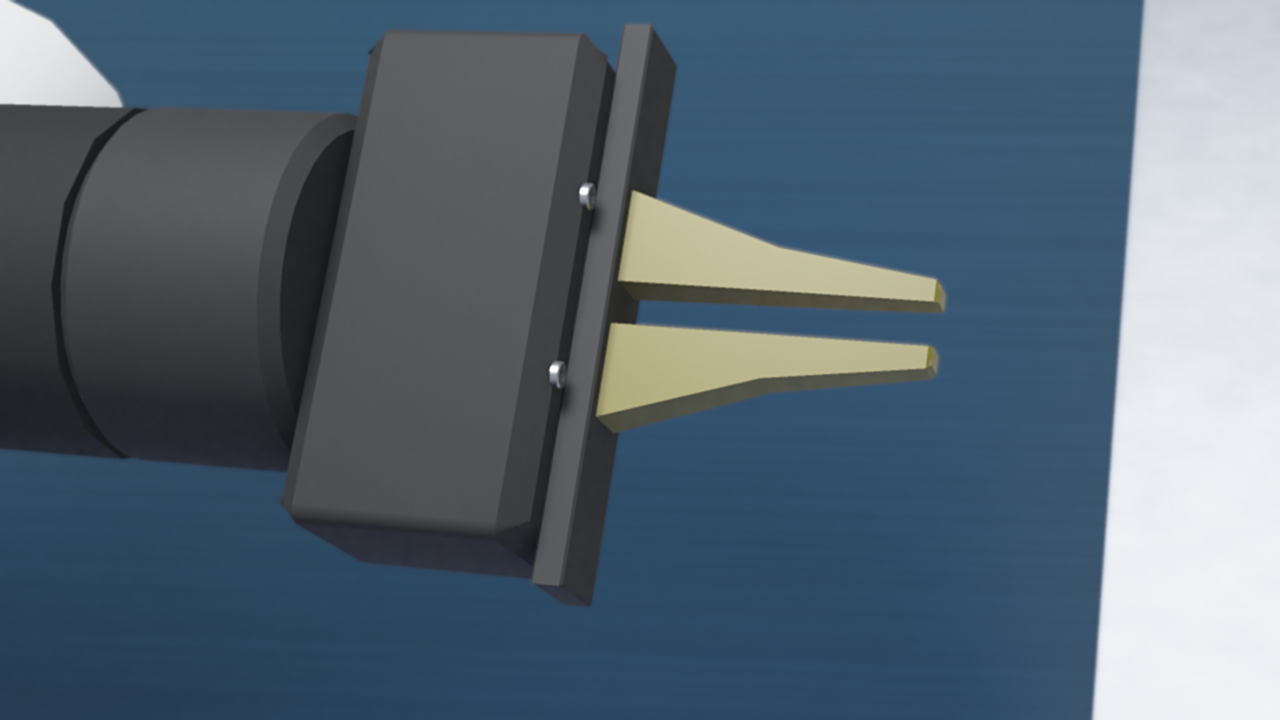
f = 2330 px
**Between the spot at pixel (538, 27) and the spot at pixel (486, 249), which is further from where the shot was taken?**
The spot at pixel (538, 27).

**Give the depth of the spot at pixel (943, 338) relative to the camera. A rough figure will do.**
About 737 mm.

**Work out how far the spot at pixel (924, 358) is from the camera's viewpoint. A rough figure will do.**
About 406 mm.

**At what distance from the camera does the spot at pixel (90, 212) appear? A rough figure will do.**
About 427 mm.

